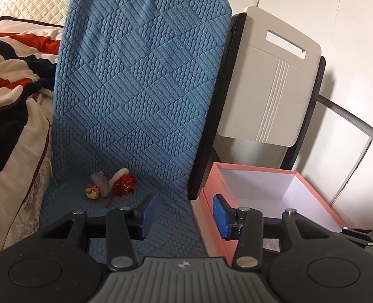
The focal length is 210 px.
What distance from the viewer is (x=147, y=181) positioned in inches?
21.23

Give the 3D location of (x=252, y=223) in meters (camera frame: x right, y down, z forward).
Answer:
(0.030, 0.033, 0.088)

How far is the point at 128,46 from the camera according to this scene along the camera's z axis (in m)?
0.384

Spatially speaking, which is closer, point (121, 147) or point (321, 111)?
point (121, 147)

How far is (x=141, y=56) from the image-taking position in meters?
0.399

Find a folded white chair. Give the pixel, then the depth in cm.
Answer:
[274,85], 50.3 cm

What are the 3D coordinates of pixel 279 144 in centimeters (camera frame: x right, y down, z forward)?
(27.9, -2.0, 59.2)

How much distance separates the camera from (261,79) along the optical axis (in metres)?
0.486

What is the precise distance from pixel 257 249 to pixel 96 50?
1.445 feet

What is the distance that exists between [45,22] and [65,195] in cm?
103.8

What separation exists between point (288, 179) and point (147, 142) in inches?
17.60

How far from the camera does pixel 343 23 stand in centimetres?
52.8

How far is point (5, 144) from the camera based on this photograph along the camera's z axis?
268mm

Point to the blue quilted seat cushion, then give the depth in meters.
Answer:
(131, 113), 0.448 meters

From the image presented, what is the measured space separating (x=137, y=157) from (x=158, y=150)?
5.4 centimetres

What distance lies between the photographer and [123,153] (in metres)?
0.489

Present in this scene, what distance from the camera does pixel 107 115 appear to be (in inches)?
17.20

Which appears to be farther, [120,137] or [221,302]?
[120,137]

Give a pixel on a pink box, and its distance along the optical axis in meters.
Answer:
[305, 201], 0.551 meters

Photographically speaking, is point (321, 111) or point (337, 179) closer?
point (337, 179)
